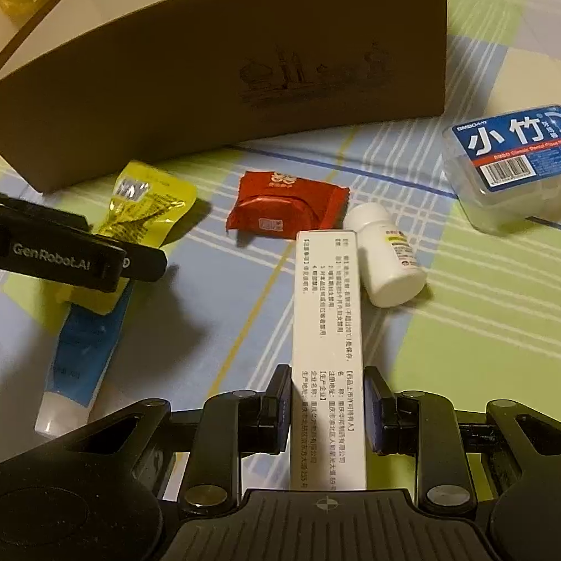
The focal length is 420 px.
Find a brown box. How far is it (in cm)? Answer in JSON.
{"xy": [301, 13], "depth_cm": 18.5}
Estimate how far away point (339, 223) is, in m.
0.229
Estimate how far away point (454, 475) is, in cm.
6.3
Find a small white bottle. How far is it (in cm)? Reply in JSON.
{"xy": [393, 277], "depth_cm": 18.2}
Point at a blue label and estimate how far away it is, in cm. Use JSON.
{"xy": [531, 145], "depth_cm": 19.3}
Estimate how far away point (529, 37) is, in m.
0.288
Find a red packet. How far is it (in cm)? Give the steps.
Position in the image: (276, 204)
Opposite edges: (283, 237), (292, 176)
Span in pixels = √((292 - 283)² + (237 - 176)²) = 62 px
Real span ≈ 3.5 cm
Distance = focal length × real span / span in pixels = 420 × 3.5 / 62 = 23.7 cm
